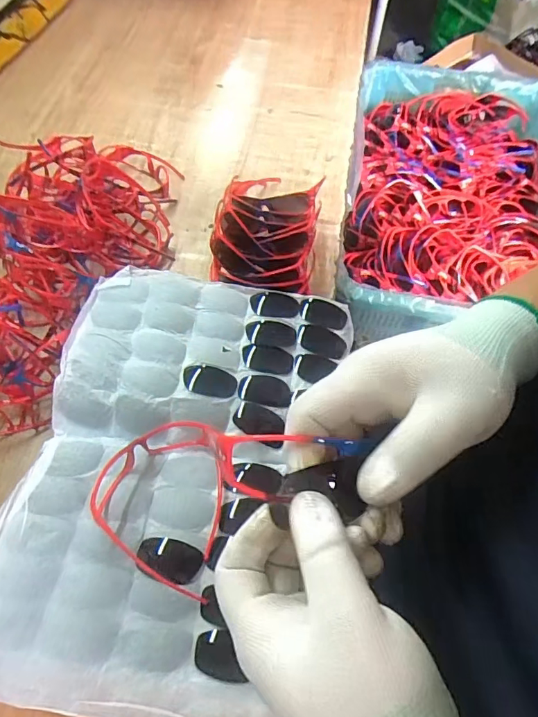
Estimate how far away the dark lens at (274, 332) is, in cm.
51.5
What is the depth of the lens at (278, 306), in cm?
53.3
